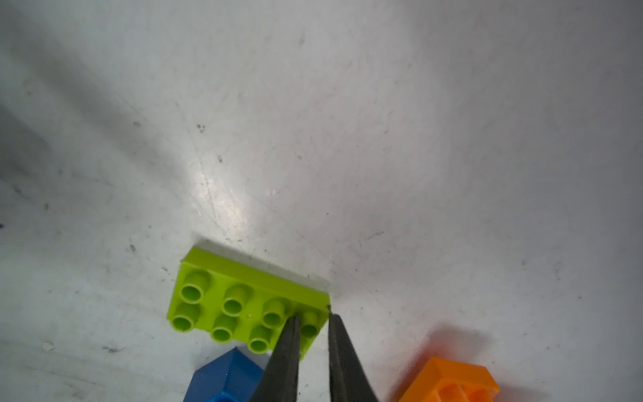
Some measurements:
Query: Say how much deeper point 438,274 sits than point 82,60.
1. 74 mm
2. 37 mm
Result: 2
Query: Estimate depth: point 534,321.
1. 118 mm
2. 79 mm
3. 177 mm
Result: 1
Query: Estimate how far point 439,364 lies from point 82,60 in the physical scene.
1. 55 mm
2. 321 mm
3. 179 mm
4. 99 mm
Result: 3
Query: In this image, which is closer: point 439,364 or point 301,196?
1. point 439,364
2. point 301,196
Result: 2
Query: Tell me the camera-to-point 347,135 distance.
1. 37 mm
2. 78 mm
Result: 2
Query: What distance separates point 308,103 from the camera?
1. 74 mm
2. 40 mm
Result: 1
